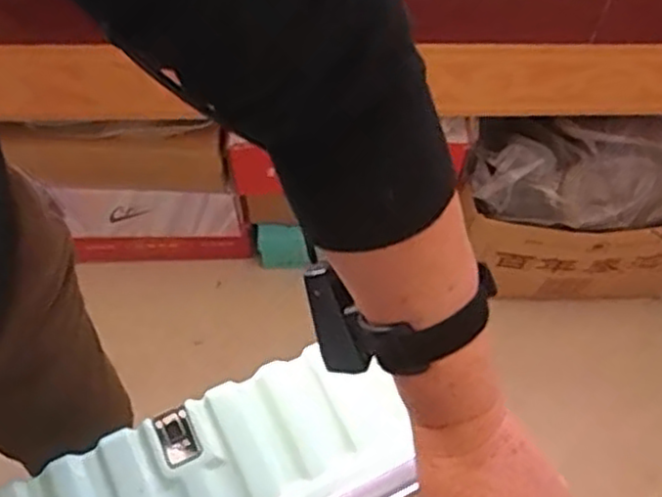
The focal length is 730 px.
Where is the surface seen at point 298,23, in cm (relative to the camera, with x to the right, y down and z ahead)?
(-1.2, -8.3, 27.1)

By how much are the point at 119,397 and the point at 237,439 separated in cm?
31.6

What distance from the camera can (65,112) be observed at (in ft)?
2.796

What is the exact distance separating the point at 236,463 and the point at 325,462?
6.1cm

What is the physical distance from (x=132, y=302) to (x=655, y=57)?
34.49 inches

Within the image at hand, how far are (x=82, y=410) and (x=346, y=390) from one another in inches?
12.84

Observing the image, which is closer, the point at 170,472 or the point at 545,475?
the point at 545,475

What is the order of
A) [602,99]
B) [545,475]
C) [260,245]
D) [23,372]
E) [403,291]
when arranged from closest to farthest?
[403,291]
[545,475]
[23,372]
[602,99]
[260,245]

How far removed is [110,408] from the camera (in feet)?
2.504

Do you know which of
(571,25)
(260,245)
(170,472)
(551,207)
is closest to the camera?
(170,472)

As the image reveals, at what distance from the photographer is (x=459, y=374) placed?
0.394 meters

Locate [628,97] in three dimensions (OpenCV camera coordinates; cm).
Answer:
(37.5, -19.0, 90.9)

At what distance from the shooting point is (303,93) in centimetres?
29.2

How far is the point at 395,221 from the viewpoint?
33.7cm

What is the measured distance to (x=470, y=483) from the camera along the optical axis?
16.01 inches

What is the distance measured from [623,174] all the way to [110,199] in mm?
745

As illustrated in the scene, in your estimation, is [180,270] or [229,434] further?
[180,270]

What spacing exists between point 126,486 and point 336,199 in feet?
0.920

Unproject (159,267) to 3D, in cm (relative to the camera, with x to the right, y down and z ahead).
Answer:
(-29.5, 3.3, 126.8)

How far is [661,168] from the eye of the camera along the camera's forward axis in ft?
3.381

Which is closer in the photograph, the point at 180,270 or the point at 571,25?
the point at 571,25

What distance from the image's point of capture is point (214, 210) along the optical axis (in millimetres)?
1143

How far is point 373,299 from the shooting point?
0.375m
